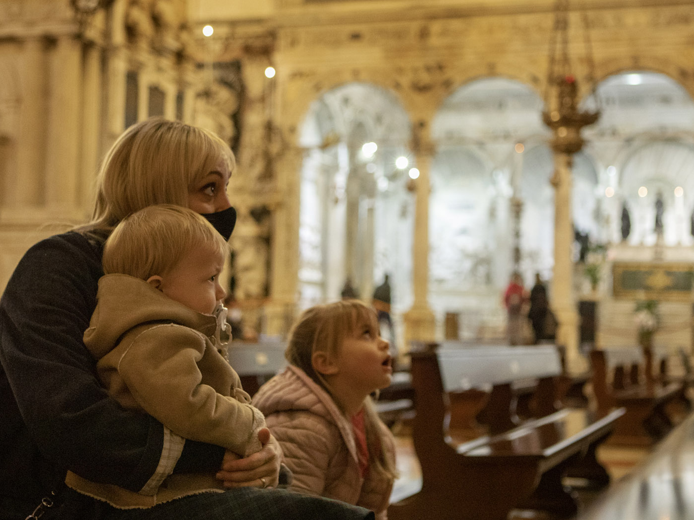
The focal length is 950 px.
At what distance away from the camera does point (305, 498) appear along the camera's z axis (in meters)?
1.85

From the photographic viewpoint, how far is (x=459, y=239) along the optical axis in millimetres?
26111

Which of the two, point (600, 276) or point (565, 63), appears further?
point (600, 276)

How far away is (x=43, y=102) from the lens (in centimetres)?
1044

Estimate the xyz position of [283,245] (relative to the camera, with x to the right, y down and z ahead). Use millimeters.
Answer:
(-1346, -318, 20095)

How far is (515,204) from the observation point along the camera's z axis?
930 inches

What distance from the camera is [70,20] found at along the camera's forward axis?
33.6ft

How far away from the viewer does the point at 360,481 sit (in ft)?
9.66

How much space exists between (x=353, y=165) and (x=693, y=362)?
1020 centimetres

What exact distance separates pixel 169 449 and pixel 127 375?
0.16 m

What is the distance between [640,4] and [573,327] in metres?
6.55

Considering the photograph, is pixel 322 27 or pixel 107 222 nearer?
pixel 107 222

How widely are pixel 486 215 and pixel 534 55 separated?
7.45 meters

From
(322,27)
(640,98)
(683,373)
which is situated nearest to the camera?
(683,373)

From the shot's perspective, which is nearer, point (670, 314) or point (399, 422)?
point (399, 422)

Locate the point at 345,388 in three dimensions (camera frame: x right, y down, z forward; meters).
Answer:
(-0.01, 0.40, 2.98)

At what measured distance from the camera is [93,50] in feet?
34.5

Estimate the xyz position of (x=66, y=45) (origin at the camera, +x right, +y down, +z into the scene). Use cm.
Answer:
(-306, -234, 1032)

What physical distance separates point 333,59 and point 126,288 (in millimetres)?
18714

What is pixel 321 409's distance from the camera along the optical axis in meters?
2.91

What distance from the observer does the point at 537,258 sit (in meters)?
25.6

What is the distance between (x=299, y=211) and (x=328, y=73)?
3016mm

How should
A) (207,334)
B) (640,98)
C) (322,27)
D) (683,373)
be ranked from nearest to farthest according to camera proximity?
(207,334)
(683,373)
(322,27)
(640,98)
